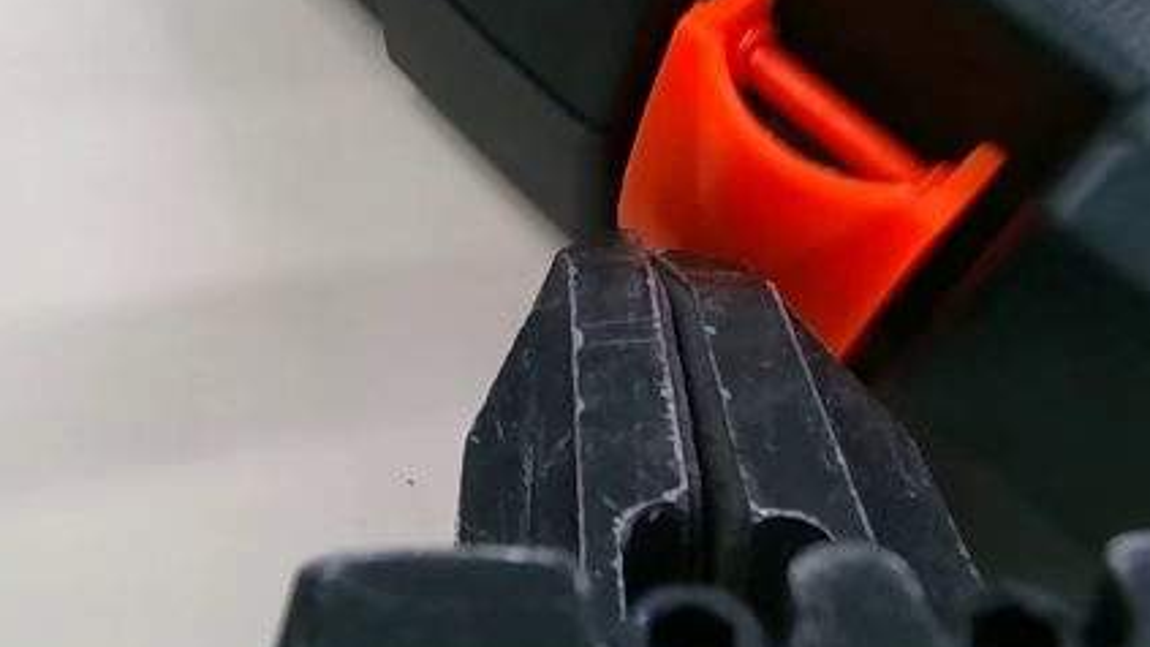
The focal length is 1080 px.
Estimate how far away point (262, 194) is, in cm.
13.2
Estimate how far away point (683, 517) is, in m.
0.063
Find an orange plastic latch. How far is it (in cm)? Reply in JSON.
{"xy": [789, 153], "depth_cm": 8.7}
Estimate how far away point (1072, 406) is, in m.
0.083
